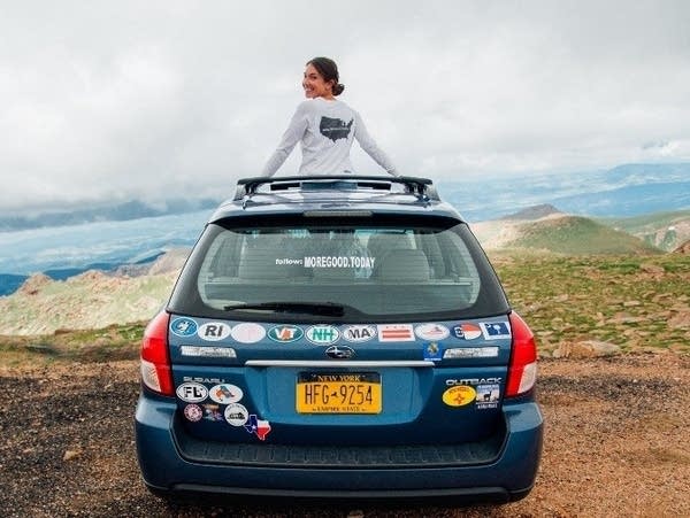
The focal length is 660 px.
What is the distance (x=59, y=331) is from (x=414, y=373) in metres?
13.4

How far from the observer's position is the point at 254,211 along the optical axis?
11.5ft

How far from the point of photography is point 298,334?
3.08 metres

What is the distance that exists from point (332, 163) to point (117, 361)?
5823 millimetres

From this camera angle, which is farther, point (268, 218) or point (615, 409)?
point (615, 409)

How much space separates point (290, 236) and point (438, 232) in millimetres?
803

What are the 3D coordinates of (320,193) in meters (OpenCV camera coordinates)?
(-0.15, -0.41, 4.10)

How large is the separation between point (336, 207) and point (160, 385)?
128 cm

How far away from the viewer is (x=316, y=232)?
3447mm

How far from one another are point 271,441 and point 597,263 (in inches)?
648

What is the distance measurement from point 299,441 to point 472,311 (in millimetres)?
1039

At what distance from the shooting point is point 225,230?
354 centimetres

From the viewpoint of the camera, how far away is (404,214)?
351cm

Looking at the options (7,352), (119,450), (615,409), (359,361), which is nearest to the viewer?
(359,361)

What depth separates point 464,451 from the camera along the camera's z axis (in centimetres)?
315

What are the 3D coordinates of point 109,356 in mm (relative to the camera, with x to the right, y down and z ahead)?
(-3867, 1607, 10820)

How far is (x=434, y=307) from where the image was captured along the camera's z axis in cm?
320

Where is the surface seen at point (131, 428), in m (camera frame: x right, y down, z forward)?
(-1.93, 1.54, 5.94)

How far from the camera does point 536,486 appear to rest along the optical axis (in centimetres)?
455

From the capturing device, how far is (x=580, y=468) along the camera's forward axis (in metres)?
4.91

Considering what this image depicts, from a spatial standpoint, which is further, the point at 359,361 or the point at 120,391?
the point at 120,391

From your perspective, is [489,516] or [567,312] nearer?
[489,516]

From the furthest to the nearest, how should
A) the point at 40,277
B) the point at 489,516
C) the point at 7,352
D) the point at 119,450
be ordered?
the point at 40,277 > the point at 7,352 > the point at 119,450 > the point at 489,516
